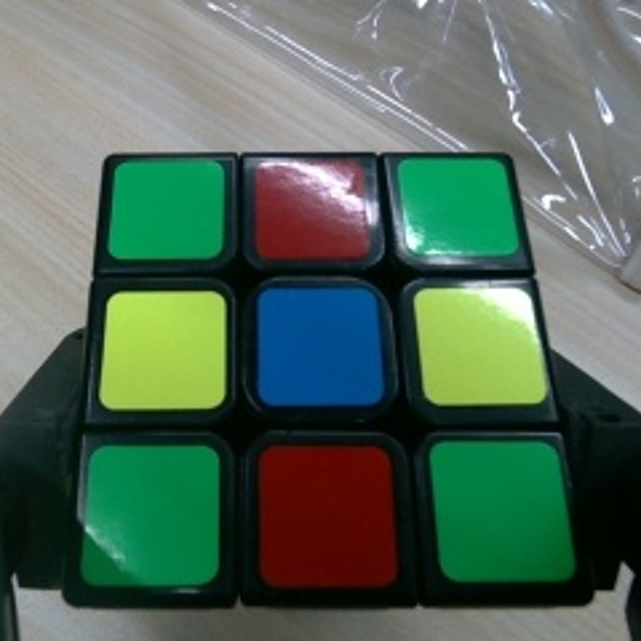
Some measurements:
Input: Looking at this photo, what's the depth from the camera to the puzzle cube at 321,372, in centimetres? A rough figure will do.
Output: Measured from the camera, the puzzle cube at 321,372 is 7 centimetres away.
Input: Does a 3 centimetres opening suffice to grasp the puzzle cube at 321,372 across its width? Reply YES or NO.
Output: NO
